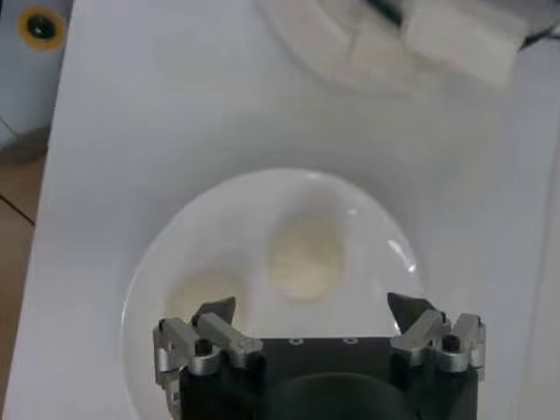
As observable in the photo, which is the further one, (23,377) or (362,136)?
(362,136)

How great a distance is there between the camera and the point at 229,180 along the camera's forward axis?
34.8 centimetres

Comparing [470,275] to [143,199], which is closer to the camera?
[143,199]

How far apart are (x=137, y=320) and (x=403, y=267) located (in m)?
0.267

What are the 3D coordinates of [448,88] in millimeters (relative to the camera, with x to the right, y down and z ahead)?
(203, -145, 442)

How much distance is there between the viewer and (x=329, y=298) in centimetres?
39.7

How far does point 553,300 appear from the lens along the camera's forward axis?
47.0 centimetres

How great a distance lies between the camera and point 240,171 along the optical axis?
0.378m

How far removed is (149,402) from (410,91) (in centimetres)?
41.5

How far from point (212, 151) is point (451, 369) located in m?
0.289

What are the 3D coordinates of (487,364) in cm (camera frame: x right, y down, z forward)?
(26.7, 19.9, 46.5)

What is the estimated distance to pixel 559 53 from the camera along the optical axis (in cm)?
48.7

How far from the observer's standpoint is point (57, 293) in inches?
13.25

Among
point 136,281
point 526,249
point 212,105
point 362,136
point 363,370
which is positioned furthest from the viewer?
point 526,249

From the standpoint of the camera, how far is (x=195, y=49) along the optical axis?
36.6cm

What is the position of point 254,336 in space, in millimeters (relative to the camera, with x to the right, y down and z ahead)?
(-25, 127, 377)

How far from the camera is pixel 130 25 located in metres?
0.351

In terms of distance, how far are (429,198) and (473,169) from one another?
7.5 cm

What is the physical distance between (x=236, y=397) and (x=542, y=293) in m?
0.510

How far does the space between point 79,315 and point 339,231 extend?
25.8cm

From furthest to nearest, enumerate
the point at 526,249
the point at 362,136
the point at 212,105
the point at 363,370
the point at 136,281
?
the point at 526,249 > the point at 362,136 > the point at 212,105 > the point at 136,281 > the point at 363,370

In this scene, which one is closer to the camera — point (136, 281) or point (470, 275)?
point (136, 281)

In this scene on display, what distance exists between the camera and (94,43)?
34.3cm
